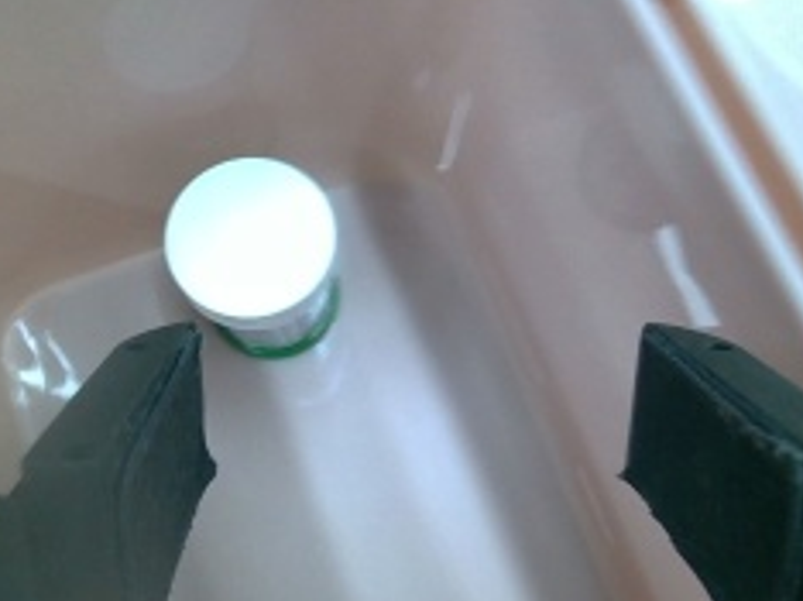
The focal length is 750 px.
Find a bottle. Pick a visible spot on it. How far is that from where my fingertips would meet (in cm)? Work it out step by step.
Where the fingertips would meet: at (411, 372), depth ≈ 11.2 cm
Bottle: at (252, 255), depth ≈ 17.6 cm
Ahead = object depth − fingertip depth = 17.6 − 11.2 = 6.4 cm
Right of the fingertips ≈ -3.2 cm
Down from the fingertips ≈ -2.4 cm
Straight-line distance = √(ahead² + right² + down²) = √(6.4² + (-3.2)² + (-2.4)²) = 7.5 cm
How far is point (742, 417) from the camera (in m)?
0.08
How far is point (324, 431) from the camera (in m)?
0.23
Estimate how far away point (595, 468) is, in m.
0.21
